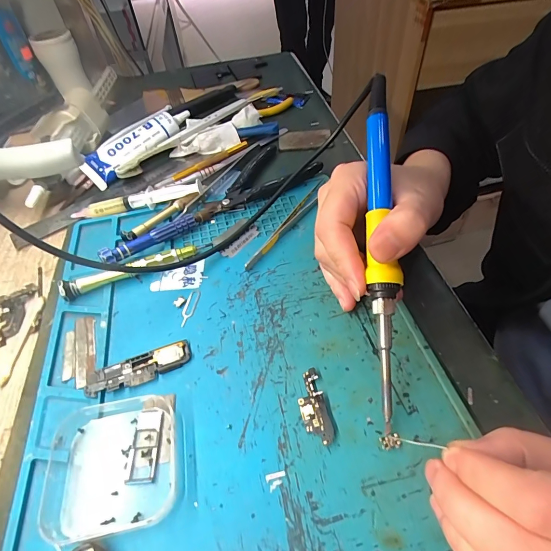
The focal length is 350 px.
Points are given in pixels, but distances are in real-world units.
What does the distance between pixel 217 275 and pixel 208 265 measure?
1.4cm

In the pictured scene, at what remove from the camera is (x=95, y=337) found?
9.72 inches

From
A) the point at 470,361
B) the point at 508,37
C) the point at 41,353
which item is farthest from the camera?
the point at 508,37

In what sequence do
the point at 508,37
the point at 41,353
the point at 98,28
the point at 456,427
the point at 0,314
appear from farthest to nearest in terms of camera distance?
1. the point at 508,37
2. the point at 98,28
3. the point at 0,314
4. the point at 41,353
5. the point at 456,427

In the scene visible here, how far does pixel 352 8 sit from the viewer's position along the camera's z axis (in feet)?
3.178

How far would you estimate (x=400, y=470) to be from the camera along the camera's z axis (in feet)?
0.593

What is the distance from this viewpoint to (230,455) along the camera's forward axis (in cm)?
19.1

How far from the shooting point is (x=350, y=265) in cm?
20.2

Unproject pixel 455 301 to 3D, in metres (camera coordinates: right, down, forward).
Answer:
(0.130, 0.019, 0.250)

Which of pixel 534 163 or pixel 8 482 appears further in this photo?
pixel 534 163

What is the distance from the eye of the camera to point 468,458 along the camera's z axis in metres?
0.150

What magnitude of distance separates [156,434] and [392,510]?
0.431 feet

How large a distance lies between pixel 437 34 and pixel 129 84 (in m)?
0.597

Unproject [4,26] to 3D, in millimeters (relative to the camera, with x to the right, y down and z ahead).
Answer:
(-339, -311, 432)

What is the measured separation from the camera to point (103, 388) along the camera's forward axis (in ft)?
0.712

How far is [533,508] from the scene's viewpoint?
11.8cm

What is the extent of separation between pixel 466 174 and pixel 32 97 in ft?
1.864

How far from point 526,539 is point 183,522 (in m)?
0.146

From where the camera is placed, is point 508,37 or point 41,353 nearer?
point 41,353

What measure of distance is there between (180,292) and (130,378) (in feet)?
0.241

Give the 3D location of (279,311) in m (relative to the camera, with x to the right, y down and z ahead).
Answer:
(0.003, 0.026, 0.250)

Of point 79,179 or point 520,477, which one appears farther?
point 79,179

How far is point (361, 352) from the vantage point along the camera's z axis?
225 mm
